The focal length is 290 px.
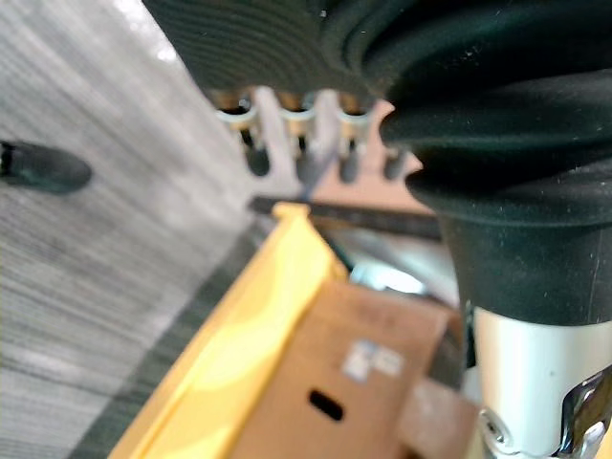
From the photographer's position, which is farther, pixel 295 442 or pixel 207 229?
pixel 207 229

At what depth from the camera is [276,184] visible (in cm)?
72.8

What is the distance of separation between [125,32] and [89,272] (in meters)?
0.407

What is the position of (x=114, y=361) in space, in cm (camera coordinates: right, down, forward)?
(-37.2, 23.1, 53.8)

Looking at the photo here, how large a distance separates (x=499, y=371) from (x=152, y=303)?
625 millimetres

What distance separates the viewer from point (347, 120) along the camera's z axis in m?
0.122

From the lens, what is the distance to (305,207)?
0.558 m

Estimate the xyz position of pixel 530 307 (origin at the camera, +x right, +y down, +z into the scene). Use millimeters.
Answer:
(47, 15, 64)

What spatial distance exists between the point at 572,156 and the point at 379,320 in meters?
0.493

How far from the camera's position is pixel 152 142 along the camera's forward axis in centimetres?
53.6

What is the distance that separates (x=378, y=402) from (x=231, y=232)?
0.448 metres

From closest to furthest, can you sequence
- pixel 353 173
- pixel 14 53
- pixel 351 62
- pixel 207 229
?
pixel 351 62
pixel 353 173
pixel 14 53
pixel 207 229

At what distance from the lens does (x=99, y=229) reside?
1.641 feet

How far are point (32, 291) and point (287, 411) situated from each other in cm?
44.5

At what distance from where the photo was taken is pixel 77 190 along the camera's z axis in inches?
18.60

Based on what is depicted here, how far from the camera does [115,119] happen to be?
1.617 ft

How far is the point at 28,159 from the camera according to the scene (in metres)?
0.421

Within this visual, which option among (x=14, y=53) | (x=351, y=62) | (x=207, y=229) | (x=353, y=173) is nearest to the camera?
(x=351, y=62)

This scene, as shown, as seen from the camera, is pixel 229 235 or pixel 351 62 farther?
pixel 229 235

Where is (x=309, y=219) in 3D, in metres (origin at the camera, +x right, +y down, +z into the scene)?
(-0.010, -0.034, 0.537)

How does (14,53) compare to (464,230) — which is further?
(14,53)

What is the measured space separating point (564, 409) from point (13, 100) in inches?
24.80

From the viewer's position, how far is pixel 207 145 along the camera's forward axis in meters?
0.602
